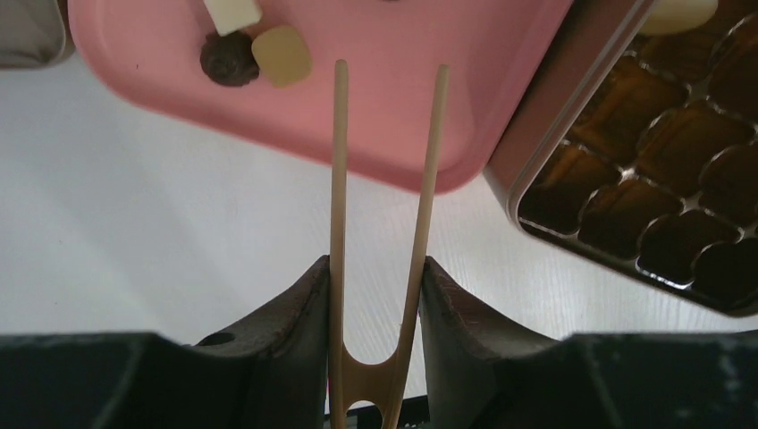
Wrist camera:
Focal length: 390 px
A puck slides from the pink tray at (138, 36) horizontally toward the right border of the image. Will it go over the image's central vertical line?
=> yes
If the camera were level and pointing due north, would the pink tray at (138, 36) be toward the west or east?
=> west
